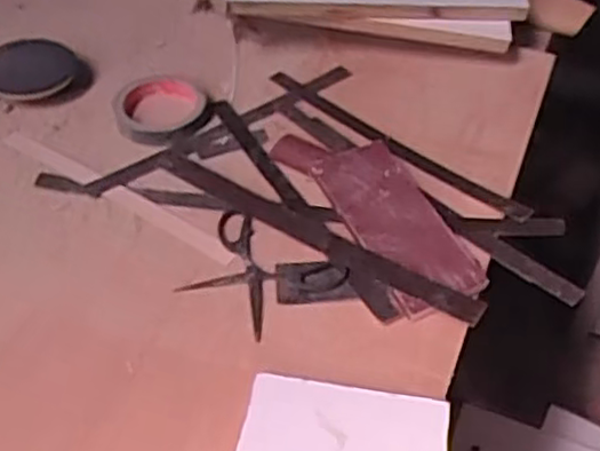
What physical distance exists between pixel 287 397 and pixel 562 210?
4.665 ft

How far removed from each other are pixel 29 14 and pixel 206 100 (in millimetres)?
258

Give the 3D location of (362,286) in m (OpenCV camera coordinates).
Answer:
(0.053, 0.051, 0.654)

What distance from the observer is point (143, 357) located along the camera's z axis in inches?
24.30

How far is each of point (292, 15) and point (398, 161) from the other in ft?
0.653

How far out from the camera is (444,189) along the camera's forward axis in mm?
736

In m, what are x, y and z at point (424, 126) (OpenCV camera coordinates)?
(0.135, -0.107, 0.842)

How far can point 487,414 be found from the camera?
1271 millimetres

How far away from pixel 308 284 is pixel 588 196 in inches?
53.48

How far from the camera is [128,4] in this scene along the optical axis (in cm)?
91.9

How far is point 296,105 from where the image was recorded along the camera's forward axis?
0.820 meters

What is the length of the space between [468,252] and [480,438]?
685 mm

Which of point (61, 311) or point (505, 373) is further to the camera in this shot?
point (505, 373)

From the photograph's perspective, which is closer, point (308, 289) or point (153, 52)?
point (308, 289)

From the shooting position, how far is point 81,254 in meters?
0.680

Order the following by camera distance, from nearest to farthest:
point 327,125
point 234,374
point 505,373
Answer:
point 234,374 < point 327,125 < point 505,373

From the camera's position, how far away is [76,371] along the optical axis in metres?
0.604

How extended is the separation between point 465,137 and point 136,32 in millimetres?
389

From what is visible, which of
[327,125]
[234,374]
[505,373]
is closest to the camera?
[234,374]

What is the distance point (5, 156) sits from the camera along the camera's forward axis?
2.479ft

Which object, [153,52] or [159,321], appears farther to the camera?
[153,52]

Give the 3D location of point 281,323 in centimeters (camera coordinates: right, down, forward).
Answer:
(-1.5, 8.0, 63.7)

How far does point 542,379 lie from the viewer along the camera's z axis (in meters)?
1.662
